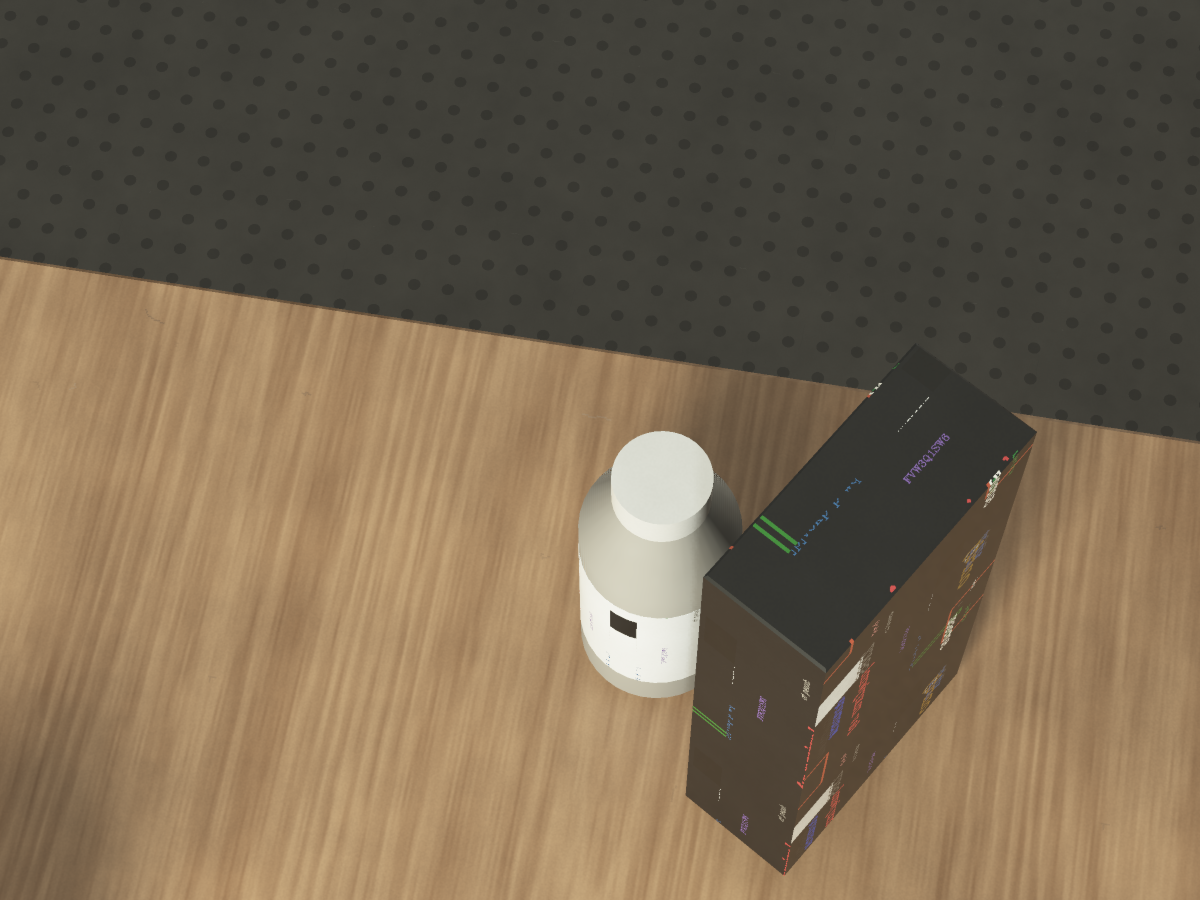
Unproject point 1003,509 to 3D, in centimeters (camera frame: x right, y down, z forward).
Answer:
(11.3, 1.7, 77.9)

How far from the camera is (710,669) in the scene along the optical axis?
0.780 meters

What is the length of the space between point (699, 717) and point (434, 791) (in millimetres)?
118

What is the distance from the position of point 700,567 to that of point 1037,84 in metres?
1.252

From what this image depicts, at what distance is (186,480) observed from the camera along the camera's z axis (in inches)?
37.20

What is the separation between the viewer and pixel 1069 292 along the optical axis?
194.0cm

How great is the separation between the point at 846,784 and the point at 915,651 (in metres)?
0.075

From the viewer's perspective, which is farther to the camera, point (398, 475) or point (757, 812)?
point (398, 475)

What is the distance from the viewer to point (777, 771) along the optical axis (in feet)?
2.648

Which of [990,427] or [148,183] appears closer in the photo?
[990,427]

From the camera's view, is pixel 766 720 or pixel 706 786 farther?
pixel 706 786

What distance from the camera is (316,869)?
88.8cm

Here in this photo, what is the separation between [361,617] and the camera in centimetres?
92.4

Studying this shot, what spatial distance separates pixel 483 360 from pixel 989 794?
0.751ft

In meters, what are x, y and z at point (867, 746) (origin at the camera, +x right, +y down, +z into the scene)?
(0.082, 0.091, 0.854)

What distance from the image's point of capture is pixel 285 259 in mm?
1954

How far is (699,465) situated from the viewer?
813 mm
